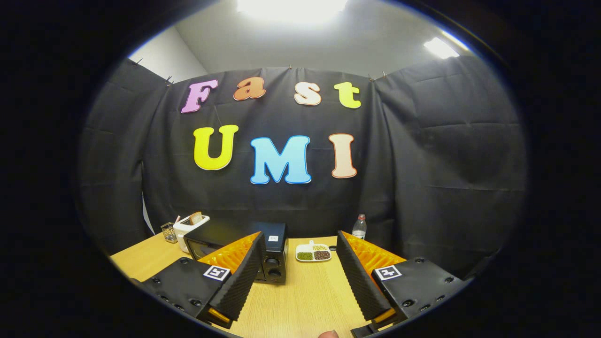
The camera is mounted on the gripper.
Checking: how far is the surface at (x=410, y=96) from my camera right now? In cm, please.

74.9

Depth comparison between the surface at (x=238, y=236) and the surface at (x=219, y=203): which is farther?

surface at (x=219, y=203)

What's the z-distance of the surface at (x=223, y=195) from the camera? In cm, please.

86.3

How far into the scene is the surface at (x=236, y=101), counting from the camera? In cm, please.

91.7

